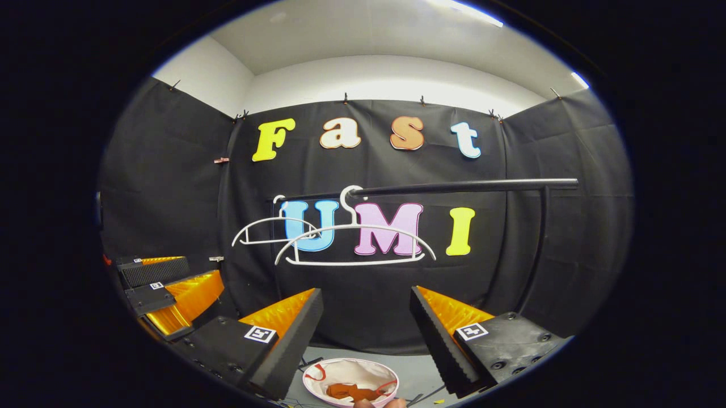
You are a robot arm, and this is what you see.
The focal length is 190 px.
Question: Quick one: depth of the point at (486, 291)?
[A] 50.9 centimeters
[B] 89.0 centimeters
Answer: B

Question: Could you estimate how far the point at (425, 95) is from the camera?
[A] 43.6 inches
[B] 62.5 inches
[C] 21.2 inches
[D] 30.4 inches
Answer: A

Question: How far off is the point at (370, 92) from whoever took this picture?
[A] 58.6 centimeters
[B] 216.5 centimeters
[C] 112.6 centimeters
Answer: C

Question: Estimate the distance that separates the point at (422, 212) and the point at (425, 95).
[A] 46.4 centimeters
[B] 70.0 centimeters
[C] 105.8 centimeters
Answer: C

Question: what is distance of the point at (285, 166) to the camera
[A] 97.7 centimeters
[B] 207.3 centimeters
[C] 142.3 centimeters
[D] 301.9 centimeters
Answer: A

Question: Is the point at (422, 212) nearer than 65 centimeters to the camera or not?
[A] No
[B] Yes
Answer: A

